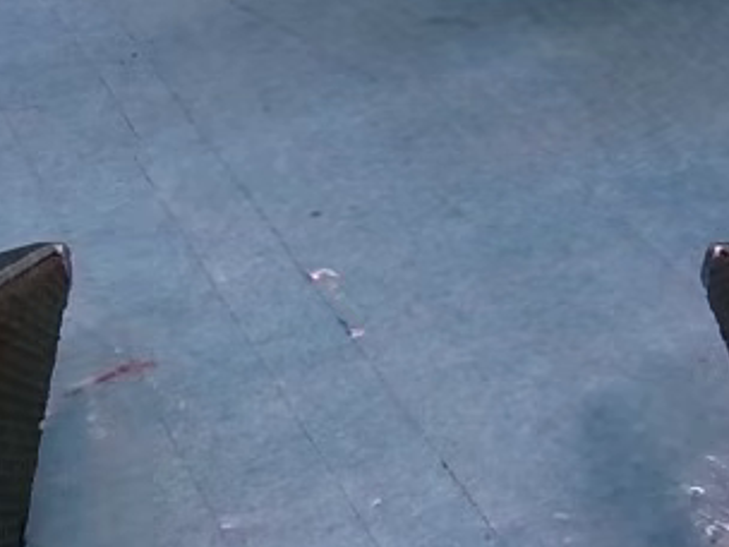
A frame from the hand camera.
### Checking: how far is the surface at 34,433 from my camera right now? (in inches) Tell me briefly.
Seen from the camera, the surface at 34,433 lies at a depth of 3.8 inches.

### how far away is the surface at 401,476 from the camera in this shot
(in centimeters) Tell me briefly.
Measured from the camera, the surface at 401,476 is 11.0 centimeters away.

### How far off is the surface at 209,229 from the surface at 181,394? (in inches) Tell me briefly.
From the surface at 181,394 to the surface at 209,229 it is 1.0 inches.

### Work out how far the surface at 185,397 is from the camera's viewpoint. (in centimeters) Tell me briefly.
The z-distance from the camera to the surface at 185,397 is 11.2 centimeters.

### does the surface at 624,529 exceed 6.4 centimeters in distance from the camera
Yes.

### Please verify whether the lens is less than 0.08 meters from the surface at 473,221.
No.

